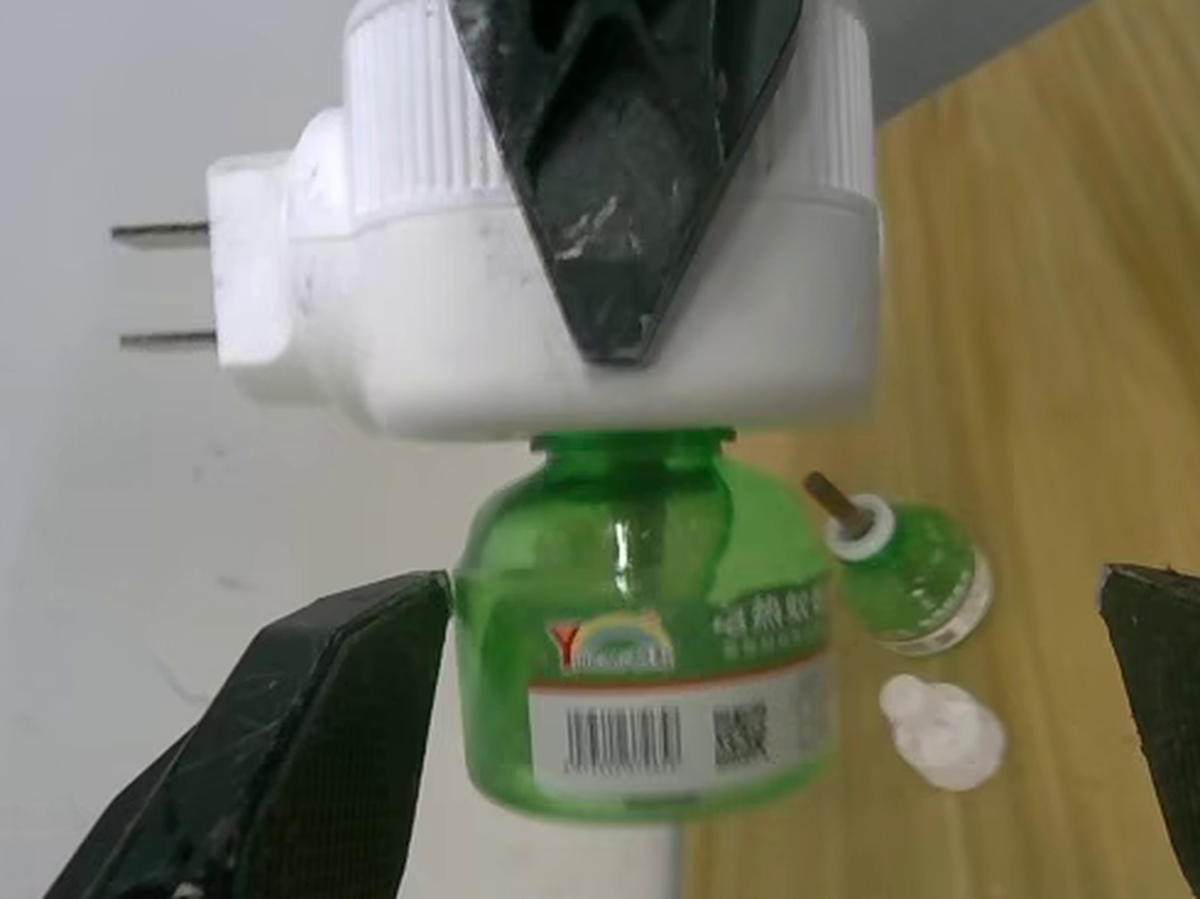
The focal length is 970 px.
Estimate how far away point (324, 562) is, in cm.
26.1
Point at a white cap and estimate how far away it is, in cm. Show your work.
Position in the image: (941, 733)
Edges: (891, 678), (990, 777)
Size in the image = √((990 − 891)² + (777 − 678)²) = 140 px
Physical size ≈ 4.0 cm
Distance from the camera = focal length × physical size ÷ size in the image = 970 × 4.0 ÷ 140 = 27.7 cm
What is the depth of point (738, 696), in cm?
9.7
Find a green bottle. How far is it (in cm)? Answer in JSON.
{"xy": [642, 625], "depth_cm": 9.5}
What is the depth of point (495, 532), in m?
0.10
